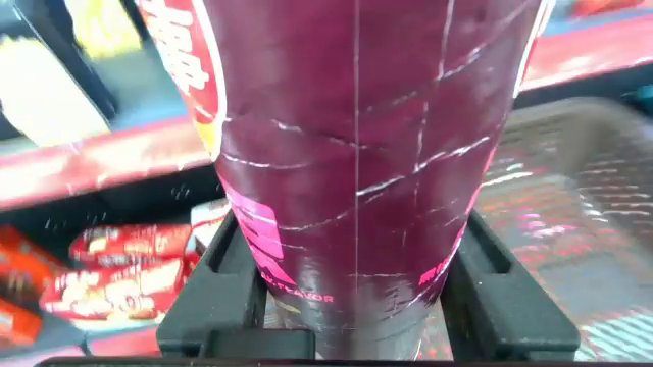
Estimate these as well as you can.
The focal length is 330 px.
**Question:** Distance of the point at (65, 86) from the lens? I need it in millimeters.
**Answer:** 275 mm.

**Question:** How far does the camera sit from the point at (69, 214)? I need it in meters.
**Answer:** 0.686 m.

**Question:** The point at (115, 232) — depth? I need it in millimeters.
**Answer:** 622 mm.

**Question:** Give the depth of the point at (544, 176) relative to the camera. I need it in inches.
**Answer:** 14.3 in.

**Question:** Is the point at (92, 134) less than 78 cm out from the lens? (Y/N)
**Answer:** Y.

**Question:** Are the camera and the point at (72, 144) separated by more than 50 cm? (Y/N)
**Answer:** N.

